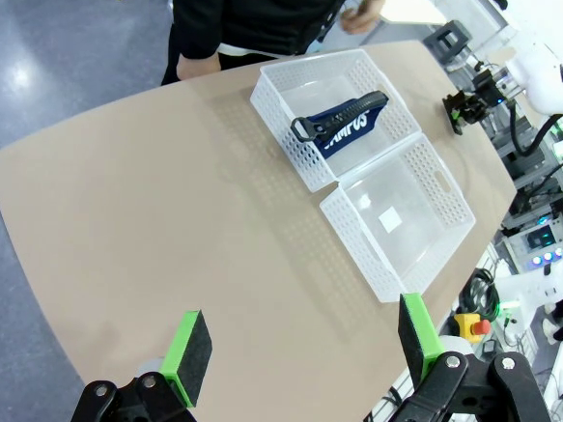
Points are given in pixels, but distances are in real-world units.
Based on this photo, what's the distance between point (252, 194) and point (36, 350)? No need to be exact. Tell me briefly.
They're about 1088 millimetres apart.

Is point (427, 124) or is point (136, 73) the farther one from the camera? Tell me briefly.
Point (136, 73) is farther.

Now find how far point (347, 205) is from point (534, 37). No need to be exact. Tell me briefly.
It's about 3861 millimetres.

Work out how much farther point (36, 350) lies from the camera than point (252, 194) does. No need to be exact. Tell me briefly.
Just about 455 millimetres.

